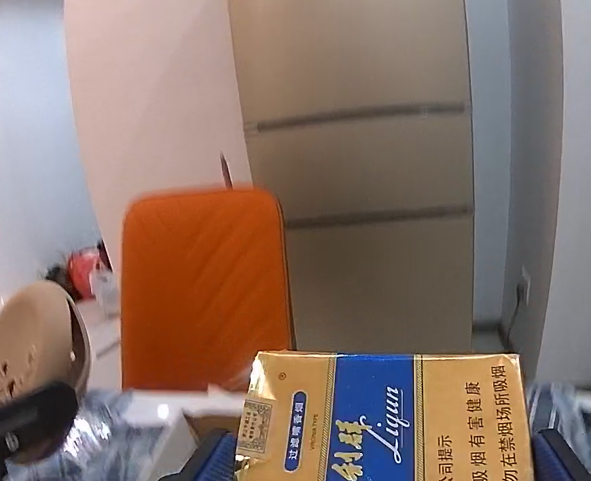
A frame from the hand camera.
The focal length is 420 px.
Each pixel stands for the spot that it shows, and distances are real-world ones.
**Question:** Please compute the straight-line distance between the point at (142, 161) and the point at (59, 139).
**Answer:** 184 centimetres

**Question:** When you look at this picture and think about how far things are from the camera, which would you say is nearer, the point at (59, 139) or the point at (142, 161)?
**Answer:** The point at (142, 161)

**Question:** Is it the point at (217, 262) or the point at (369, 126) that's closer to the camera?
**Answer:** The point at (217, 262)

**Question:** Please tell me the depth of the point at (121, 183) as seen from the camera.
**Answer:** 164 centimetres

